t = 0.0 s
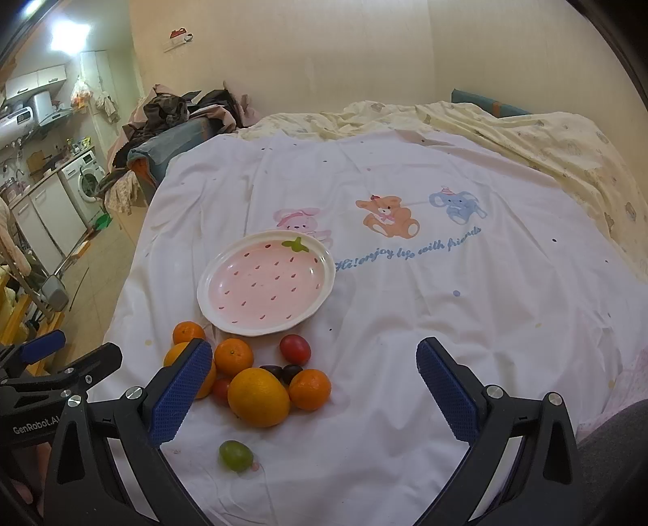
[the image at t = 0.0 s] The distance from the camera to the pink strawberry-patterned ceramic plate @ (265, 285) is 36 cm.
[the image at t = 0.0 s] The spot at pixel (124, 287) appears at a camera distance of 36 cm.
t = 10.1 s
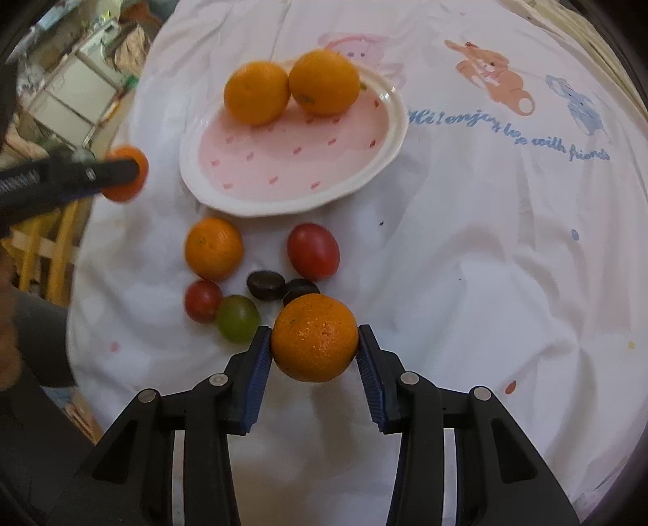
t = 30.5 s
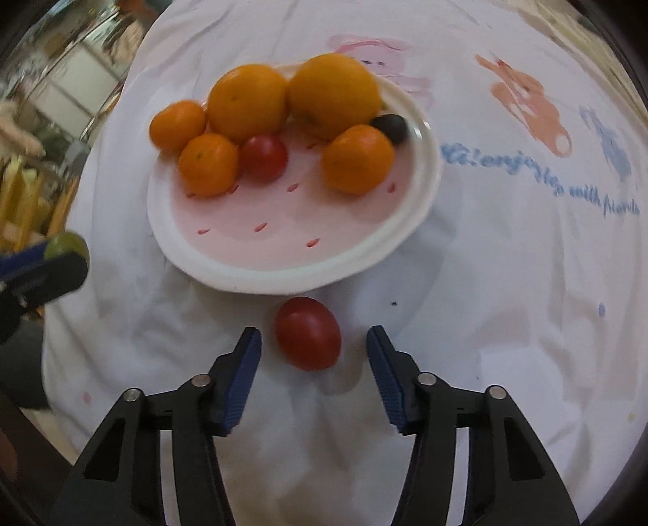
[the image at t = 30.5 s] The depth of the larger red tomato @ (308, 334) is 11 cm.
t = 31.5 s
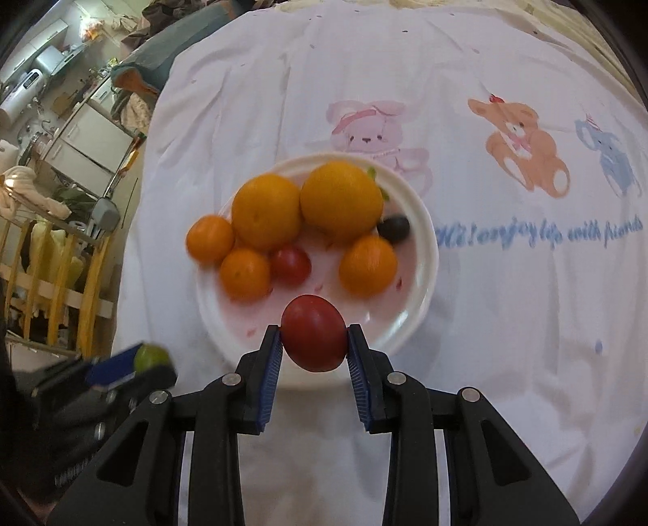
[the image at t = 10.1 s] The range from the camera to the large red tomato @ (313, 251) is 15 cm.
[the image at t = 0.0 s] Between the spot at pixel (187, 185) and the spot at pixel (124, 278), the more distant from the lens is the spot at pixel (124, 278).
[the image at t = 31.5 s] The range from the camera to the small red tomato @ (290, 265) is 19 cm.
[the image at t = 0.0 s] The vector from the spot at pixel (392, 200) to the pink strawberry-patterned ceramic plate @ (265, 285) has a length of 30 cm.
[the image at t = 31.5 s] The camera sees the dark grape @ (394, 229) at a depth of 17 cm.
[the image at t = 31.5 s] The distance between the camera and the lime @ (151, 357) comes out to 13 cm.
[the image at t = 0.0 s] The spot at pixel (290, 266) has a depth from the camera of 39 cm.
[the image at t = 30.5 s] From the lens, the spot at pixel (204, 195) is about 15 cm away.
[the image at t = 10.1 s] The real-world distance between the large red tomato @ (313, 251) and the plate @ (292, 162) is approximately 9 cm.
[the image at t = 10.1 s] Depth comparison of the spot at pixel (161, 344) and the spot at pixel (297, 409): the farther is the spot at pixel (161, 344).
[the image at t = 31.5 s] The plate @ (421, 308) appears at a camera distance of 15 cm.
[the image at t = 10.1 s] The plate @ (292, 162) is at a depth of 19 cm.
